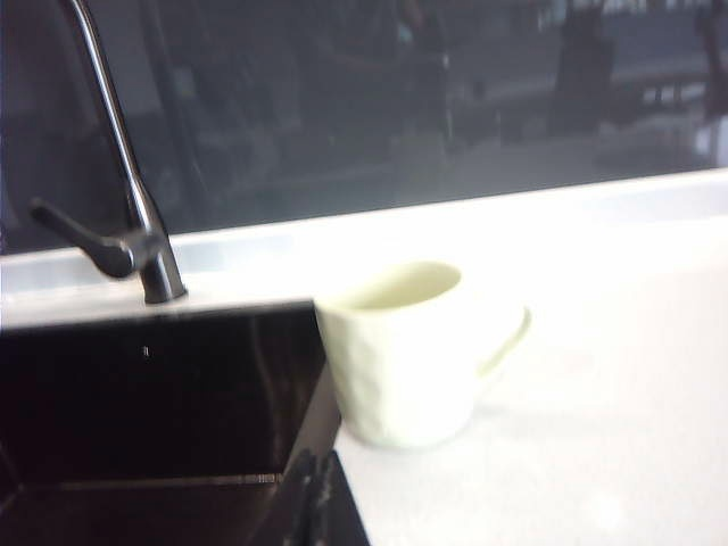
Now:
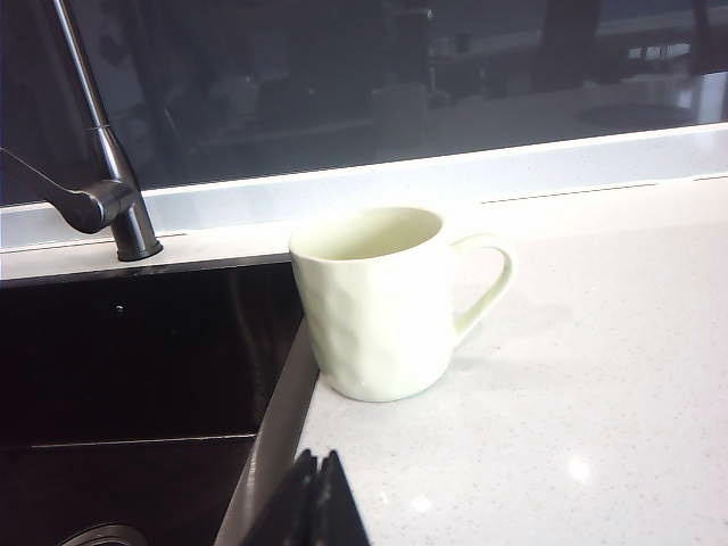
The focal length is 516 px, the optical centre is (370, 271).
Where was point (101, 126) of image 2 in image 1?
[134, 179]
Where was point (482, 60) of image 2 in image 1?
[498, 108]
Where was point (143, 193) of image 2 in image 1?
[171, 239]
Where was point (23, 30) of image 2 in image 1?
[60, 86]
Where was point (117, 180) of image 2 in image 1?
[147, 227]
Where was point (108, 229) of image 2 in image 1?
[136, 273]
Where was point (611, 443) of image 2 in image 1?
[638, 496]
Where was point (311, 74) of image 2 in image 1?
[332, 124]
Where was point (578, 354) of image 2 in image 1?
[602, 402]
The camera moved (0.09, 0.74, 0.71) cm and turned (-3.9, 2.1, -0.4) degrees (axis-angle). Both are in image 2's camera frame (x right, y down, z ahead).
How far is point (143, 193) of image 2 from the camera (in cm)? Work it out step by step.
Match in image 1: (171, 239)
Lens distortion: small
Without the rotation = (171, 239) rotated by (3.9, -2.1, 0.4) degrees = (148, 201)
Disparity in y = 201 - 193 = 8 px, too small to triangulate
Estimated depth ~ 63.7 cm
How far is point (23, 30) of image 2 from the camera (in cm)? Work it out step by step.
Match in image 1: (60, 86)
Lens distortion: small
Without the rotation = (60, 86) rotated by (3.9, -2.1, 0.4) degrees = (26, 38)
Disparity in y = 38 - 30 = 8 px, too small to triangulate
Estimated depth ~ 57.2 cm
